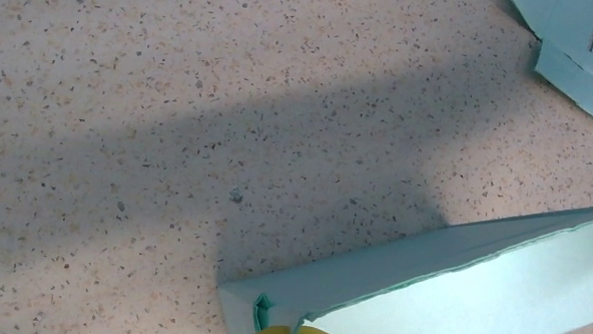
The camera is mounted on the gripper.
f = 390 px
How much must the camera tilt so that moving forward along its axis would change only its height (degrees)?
20 deg
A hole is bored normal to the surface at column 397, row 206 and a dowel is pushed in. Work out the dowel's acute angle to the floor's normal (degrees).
0 deg
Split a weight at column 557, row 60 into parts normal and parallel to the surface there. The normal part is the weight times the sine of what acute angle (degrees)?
78 deg
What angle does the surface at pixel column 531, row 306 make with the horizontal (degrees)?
16 deg
